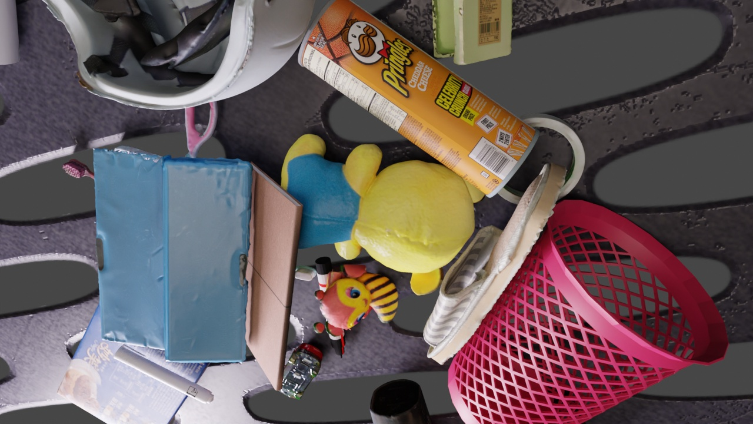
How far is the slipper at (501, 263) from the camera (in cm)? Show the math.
Edge pixels: (559, 166), (428, 355)
True size parallel to the image plane ≈ 22.7 cm
Size in the image = sqrt((559 - 428)^2 + (355 - 166)^2) = 230 px
Focal length ≈ 540 px
Distance from the camera = focal length * true size / size in the image = 540 * 22.7 / 230 = 53.3 cm
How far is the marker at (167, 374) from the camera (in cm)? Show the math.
Edge pixels: (117, 350), (213, 400)
True size parallel to the image plane ≈ 13.5 cm
Size in the image = sqrt((213 - 117)^2 + (400 - 350)^2) = 108 px
Distance from the camera = focal length * true size / size in the image = 540 * 13.5 / 108 = 67.5 cm
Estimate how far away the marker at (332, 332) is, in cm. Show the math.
Edge pixels: (321, 257), (339, 356)
True size parallel to the image plane ≈ 12.4 cm
Size in the image = sqrt((339 - 321)^2 + (356 - 257)^2) = 101 px
Distance from the camera = focal length * true size / size in the image = 540 * 12.4 / 101 = 66.3 cm
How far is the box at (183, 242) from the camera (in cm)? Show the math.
Edge pixels: (175, 158), (175, 362)
True size parallel to the image plane ≈ 22.0 cm
Size in the image = 362 - 158 = 204 px
Distance from the camera = focal length * true size / size in the image = 540 * 22.0 / 204 = 58.2 cm
